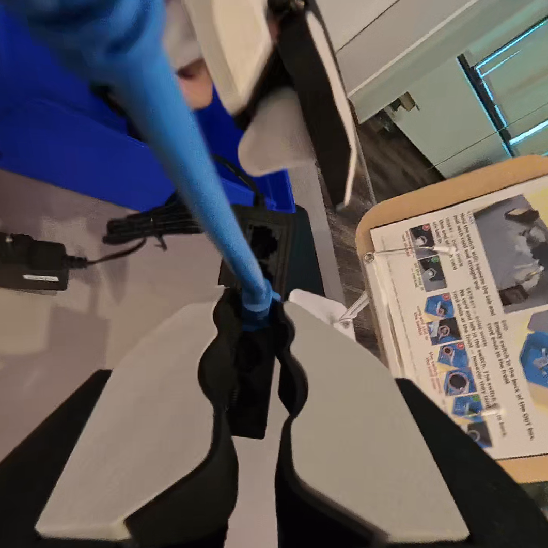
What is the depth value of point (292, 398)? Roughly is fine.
0.09 m

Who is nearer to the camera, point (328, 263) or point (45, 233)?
point (45, 233)

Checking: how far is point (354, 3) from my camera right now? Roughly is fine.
3.29 m

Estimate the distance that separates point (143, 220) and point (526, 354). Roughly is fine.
0.40 m

